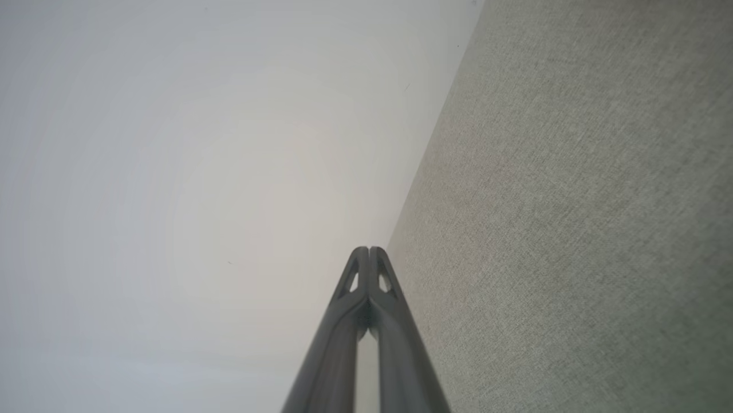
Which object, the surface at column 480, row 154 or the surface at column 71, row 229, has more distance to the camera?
The surface at column 71, row 229.
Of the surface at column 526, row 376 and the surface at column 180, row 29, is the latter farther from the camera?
Yes.
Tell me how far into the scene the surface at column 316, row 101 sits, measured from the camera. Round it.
About 19 in.
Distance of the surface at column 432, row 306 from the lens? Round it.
About 10 in.
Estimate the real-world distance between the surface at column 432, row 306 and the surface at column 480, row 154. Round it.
About 6 in.
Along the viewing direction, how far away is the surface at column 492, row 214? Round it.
About 8 in.
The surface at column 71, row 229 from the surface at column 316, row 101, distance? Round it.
About 21 in.
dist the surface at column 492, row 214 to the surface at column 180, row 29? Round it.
About 20 in.
